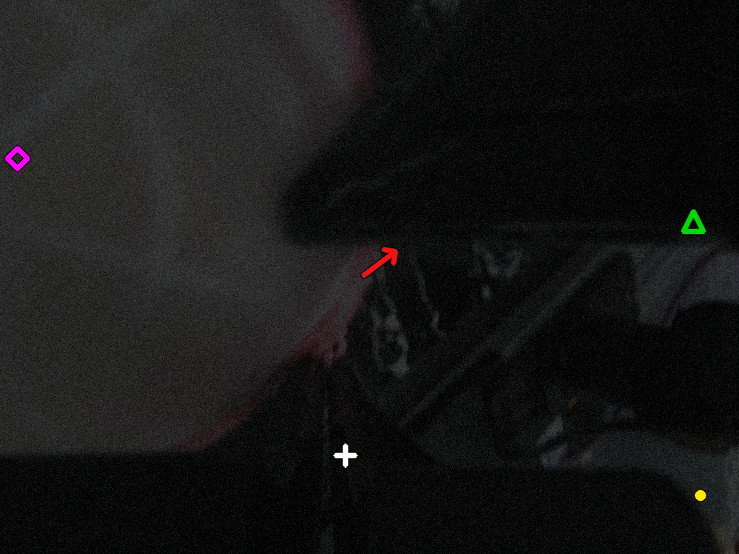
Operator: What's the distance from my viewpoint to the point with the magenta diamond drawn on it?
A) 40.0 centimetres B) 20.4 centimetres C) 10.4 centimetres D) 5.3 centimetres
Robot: C
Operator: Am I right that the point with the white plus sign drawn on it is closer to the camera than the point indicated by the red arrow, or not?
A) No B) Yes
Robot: B
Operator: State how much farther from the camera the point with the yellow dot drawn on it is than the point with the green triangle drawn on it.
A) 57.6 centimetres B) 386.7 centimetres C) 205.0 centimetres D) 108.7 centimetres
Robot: A
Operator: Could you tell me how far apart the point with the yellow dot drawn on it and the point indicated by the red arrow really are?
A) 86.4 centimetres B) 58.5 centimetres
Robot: B
